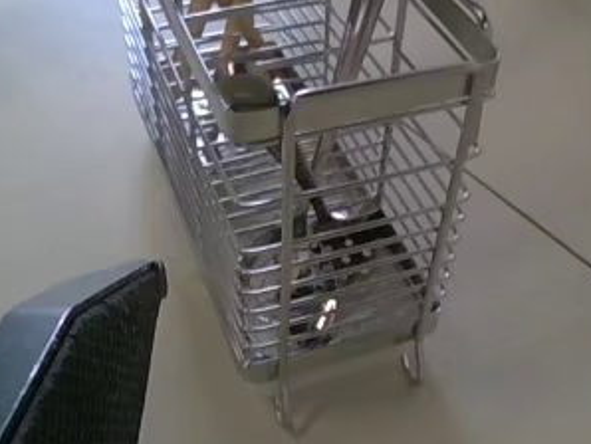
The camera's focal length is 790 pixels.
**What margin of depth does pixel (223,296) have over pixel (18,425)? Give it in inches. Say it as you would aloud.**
Ten inches

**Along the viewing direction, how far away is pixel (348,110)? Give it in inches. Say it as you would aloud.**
Eight inches

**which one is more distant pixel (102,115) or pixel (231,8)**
Pixel (102,115)

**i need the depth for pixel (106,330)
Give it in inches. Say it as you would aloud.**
Three inches

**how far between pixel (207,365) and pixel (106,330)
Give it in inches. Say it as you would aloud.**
Nine inches

